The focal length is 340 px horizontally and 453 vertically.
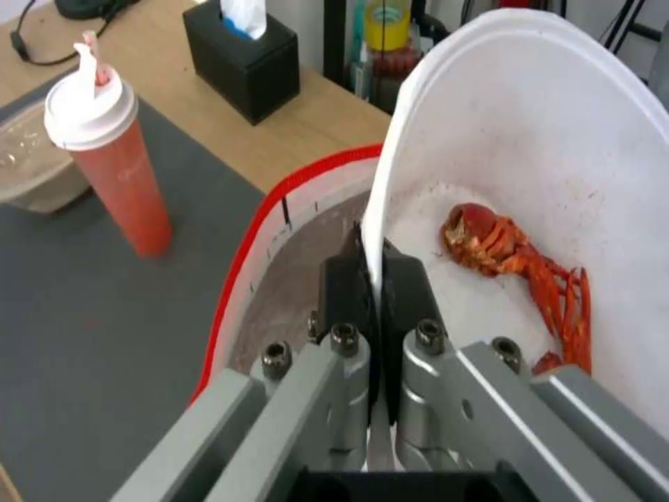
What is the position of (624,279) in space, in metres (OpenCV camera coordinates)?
(0.165, 0.012, 0.192)

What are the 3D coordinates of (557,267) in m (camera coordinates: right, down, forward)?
(0.139, 0.008, 0.210)

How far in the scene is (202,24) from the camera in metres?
0.637

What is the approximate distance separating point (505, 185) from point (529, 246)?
3.2 cm

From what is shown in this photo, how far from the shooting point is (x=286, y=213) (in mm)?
198

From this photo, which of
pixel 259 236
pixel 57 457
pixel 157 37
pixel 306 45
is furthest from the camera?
pixel 306 45

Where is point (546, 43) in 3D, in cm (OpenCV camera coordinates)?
(10.3, -7.7, 16.5)

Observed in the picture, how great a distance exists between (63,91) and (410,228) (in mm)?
386

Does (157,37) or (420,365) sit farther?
(157,37)

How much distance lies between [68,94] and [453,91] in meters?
0.391

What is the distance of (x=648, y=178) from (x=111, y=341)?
1.780 feet

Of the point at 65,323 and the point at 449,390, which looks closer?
the point at 449,390

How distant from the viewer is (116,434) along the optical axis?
0.389 metres

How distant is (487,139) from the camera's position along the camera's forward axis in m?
0.199

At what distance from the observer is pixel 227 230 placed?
20.72 inches

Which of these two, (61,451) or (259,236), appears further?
(61,451)

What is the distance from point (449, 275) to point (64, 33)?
98.1 cm

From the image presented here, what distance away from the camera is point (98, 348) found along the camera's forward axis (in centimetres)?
43.4

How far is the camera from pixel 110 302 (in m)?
0.463

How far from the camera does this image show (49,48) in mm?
745

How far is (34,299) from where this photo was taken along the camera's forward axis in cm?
46.0

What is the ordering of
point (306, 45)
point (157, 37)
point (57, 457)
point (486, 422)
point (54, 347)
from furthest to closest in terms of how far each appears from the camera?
point (306, 45) → point (157, 37) → point (54, 347) → point (57, 457) → point (486, 422)
